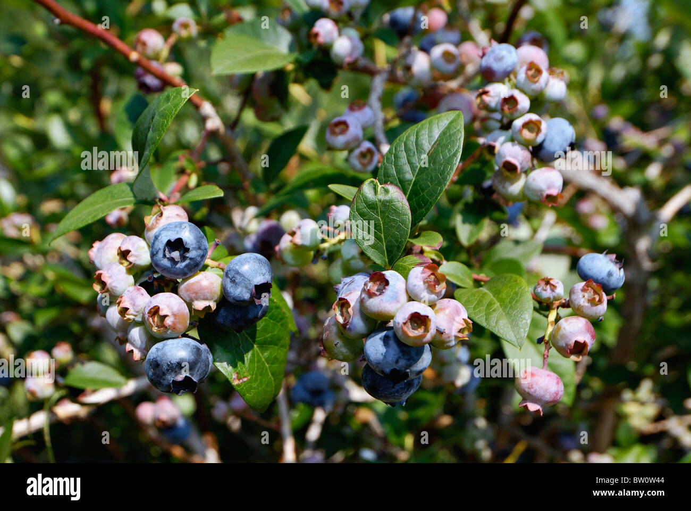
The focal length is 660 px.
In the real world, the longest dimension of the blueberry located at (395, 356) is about 0.6 inches.
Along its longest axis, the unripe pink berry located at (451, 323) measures 0.5 inches.
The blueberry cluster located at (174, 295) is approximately 1.6 inches in width.
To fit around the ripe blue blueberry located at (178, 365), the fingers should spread 0.6 inches.
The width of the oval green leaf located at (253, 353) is 0.9 inches.
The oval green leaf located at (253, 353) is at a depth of 6.7 inches.
